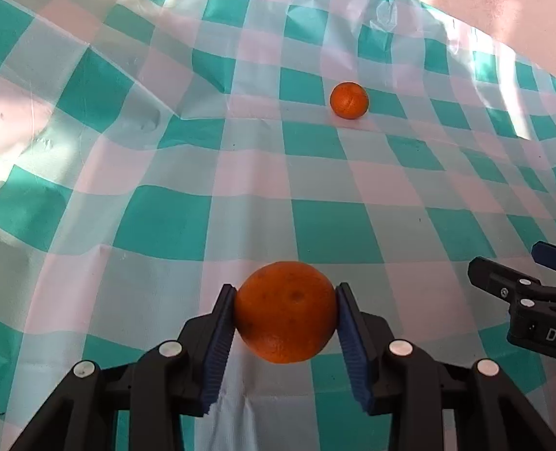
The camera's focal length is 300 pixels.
the surface at column 255, row 421 ↔ the surface at column 349, row 11 distance (mm): 469
viewer distance to the surface at column 264, row 352 (mm): 103
nearer the camera, the surface at column 497, row 221 or the surface at column 255, row 421: surface at column 255, row 421
estimated depth of the surface at column 364, row 122 (mm): 316
the surface at column 197, row 222/the surface at column 224, row 99 closer to camera: surface at column 197, row 222
the surface at column 349, row 11 z distance from camera (mm): 341
